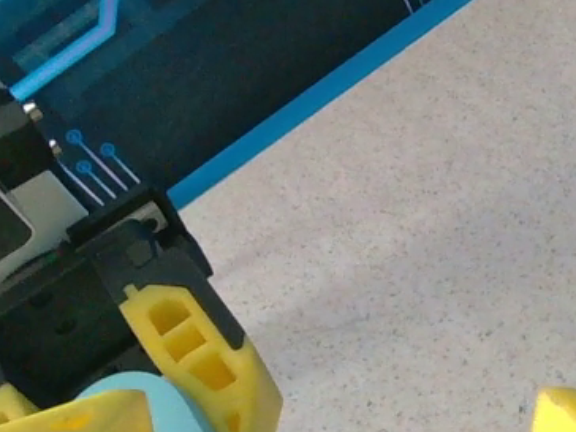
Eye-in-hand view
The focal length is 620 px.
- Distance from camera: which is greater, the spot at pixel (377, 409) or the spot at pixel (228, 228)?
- the spot at pixel (228, 228)
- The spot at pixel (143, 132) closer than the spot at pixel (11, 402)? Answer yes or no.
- no
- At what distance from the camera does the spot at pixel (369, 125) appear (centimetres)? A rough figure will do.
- 70 centimeters
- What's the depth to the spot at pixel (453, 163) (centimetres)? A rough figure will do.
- 59 centimeters
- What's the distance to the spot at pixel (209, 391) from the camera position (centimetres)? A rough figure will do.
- 17 centimeters
